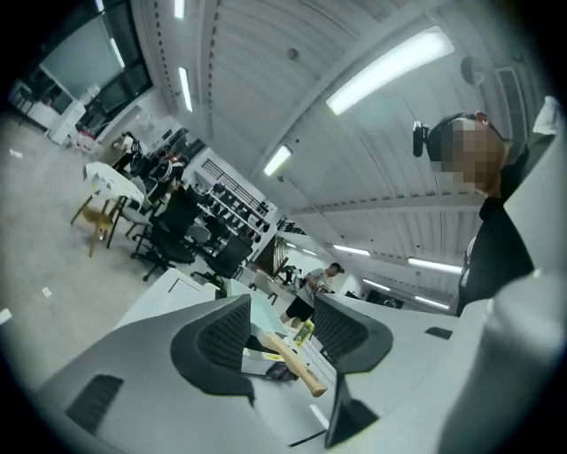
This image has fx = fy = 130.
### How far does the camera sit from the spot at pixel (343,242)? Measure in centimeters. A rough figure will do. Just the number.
411

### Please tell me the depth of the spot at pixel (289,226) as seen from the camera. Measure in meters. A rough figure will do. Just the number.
4.51

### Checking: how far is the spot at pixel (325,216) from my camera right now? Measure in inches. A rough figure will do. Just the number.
144

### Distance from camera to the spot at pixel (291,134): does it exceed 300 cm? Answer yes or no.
no

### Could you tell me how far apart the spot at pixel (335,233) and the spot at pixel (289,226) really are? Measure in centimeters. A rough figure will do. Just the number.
152

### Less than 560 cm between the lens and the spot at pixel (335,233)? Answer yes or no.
yes

